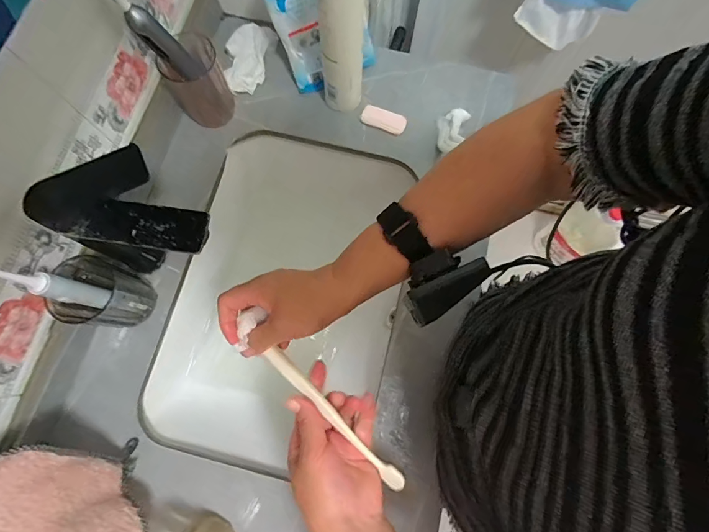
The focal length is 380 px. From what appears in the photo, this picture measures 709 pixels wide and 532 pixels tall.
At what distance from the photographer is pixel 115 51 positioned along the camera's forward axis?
429mm

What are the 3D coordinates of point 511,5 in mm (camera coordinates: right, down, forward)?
(268, -444, 655)

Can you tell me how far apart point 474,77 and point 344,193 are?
255mm

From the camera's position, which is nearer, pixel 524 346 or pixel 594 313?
pixel 594 313

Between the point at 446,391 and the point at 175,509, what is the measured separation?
0.336m

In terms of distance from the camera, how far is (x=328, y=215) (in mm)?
587

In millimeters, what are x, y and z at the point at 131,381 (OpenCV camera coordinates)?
(-275, 142, 472)

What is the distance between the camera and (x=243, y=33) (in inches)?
21.73

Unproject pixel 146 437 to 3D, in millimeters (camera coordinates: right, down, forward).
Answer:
(-246, 204, 455)

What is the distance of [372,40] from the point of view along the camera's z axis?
1.805ft

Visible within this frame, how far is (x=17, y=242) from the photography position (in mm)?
376

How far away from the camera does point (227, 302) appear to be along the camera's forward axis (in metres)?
0.350

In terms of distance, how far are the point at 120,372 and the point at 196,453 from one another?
135 millimetres

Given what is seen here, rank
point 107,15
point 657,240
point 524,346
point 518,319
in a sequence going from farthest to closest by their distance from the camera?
1. point 107,15
2. point 518,319
3. point 524,346
4. point 657,240

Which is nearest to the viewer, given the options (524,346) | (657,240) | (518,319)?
(657,240)

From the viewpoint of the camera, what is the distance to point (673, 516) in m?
0.162

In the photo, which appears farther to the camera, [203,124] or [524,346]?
[203,124]

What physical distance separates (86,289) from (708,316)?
0.479m

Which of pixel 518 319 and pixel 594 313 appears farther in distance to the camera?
pixel 518 319

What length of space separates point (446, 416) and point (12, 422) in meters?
0.460

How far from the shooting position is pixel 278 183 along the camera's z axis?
57.1 centimetres

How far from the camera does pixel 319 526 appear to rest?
0.294 metres

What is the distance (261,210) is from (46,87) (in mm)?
281
